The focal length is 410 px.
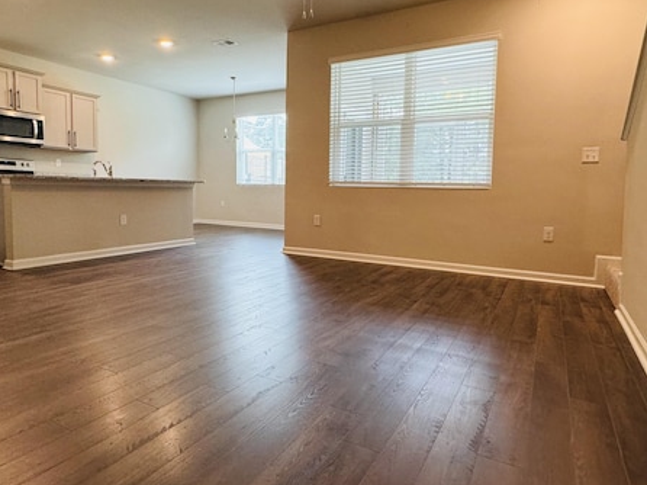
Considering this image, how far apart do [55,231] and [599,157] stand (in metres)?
5.16

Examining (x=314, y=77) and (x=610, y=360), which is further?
(x=314, y=77)

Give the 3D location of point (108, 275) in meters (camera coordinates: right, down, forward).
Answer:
(-1.97, 0.29, 3.72)

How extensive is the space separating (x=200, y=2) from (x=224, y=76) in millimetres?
2808

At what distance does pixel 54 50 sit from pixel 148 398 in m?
5.95

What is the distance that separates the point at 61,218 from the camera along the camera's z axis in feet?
13.7

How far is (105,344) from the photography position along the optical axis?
2.14 m

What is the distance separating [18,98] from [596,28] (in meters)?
6.80

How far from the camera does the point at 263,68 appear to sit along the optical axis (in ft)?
20.8

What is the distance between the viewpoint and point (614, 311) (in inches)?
115

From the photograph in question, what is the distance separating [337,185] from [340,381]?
10.4 feet

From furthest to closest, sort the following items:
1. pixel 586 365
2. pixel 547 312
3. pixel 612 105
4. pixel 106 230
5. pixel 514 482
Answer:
pixel 106 230 > pixel 612 105 > pixel 547 312 > pixel 586 365 > pixel 514 482

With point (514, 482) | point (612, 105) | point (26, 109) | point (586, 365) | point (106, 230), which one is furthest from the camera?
point (26, 109)

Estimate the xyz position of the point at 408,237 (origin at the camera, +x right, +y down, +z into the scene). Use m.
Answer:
(0.89, -0.07, 4.40)

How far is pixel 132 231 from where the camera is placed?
4929mm

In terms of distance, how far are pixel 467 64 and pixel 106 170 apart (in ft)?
19.5

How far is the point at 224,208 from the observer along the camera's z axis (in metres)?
8.51

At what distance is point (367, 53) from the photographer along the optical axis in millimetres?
4386

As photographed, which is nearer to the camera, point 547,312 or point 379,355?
point 379,355

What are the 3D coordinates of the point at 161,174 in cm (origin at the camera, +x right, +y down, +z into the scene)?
(-321, -135, 800)

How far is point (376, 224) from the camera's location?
4550 mm

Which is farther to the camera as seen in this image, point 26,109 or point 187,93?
point 187,93

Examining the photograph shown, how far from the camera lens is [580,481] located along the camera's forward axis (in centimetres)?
126
